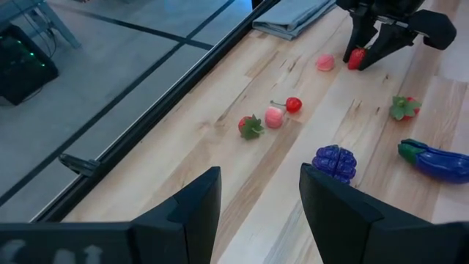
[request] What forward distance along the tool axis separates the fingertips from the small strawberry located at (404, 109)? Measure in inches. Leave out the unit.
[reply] 8.4
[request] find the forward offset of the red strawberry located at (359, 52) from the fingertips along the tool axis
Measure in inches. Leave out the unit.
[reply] 12.6
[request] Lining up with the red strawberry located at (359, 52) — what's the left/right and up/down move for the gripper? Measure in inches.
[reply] 7.6 to the right, then 2.0 up
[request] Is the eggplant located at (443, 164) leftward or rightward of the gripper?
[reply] right
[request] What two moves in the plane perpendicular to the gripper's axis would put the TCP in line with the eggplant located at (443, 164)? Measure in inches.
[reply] 8.6 to the right, then 2.6 down
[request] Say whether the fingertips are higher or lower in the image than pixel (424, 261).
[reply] higher
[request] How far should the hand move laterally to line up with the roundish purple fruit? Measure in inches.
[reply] 4.0 to the right
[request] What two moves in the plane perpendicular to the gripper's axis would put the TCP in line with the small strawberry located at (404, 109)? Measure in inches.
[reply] 8.5 to the right, then 0.8 down
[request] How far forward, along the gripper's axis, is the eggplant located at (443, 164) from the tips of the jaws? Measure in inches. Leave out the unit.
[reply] 5.5
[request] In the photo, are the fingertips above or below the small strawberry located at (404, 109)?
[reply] below
